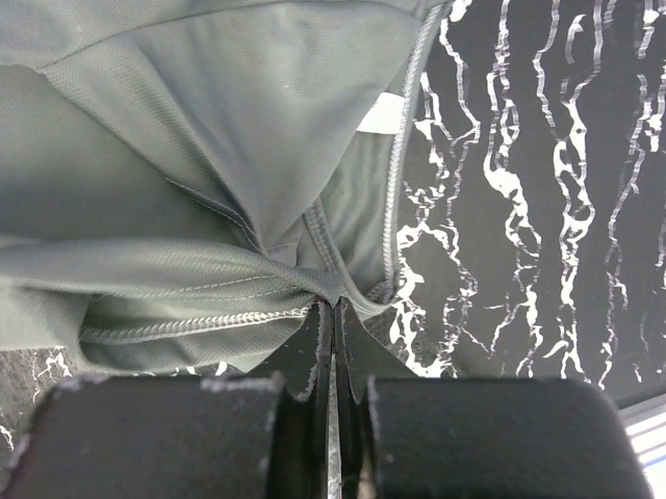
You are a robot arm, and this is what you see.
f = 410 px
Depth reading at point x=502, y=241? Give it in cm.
Around 28.7 cm.

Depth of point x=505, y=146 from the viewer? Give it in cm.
Around 26.4 cm.

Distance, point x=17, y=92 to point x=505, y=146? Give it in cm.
Around 26.9 cm.

